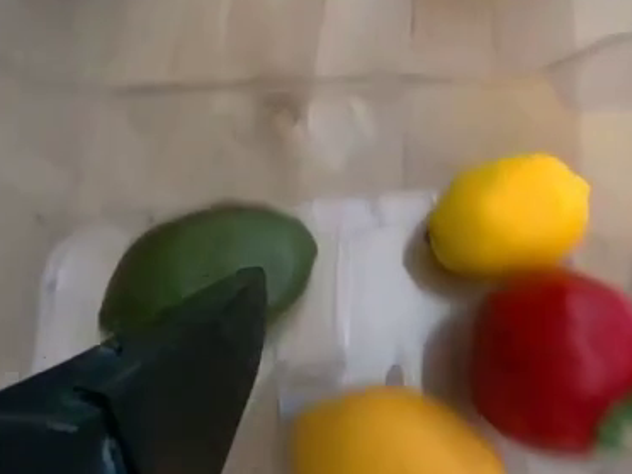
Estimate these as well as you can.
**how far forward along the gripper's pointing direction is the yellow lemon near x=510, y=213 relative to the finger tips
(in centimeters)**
It's 10.1 centimeters.

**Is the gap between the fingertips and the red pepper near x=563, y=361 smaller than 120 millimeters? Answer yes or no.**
Yes.

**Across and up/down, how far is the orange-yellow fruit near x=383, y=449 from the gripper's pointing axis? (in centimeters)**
You'd move 1.5 centimeters left and 7.8 centimeters down.

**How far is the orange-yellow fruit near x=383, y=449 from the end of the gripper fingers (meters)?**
I'd put it at 0.090 meters.

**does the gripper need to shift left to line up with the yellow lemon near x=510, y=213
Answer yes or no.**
No.

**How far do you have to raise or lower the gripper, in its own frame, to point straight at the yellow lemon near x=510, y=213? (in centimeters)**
It's 2.2 centimeters down.

